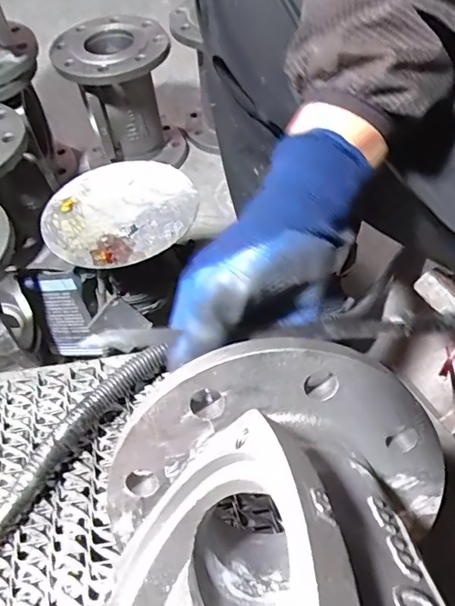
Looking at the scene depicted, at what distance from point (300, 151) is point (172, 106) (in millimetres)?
915

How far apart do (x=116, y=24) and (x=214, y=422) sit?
2.701ft

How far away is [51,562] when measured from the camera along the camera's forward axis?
1.159 feet

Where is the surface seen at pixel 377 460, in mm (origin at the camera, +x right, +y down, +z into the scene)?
(86, 91, 274)

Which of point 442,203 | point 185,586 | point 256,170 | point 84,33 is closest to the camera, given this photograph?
point 185,586

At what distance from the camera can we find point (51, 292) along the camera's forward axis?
58.9cm

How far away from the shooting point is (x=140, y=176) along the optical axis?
55.0cm

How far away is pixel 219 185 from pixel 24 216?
36.3 cm

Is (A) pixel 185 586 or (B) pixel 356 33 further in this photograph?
(B) pixel 356 33

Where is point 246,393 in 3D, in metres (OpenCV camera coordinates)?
(0.010, 0.048, 0.253)

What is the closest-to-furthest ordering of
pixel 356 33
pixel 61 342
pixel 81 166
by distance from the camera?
pixel 356 33 → pixel 61 342 → pixel 81 166

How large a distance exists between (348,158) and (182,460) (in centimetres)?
19.5

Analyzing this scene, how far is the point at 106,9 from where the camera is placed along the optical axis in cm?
159.2

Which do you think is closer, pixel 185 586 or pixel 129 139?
pixel 185 586

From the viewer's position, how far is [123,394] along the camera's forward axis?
0.414 metres

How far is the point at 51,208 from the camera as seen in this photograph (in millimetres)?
531

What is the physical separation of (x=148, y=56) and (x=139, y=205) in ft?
1.241

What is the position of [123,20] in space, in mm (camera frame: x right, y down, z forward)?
(-184, -498, 840)

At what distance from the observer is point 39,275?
0.577 meters

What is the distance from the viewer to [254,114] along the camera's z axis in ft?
1.296

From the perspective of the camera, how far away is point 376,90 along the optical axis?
270 millimetres

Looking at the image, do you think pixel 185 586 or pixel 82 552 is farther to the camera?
pixel 82 552

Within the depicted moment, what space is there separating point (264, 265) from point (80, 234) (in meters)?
0.303
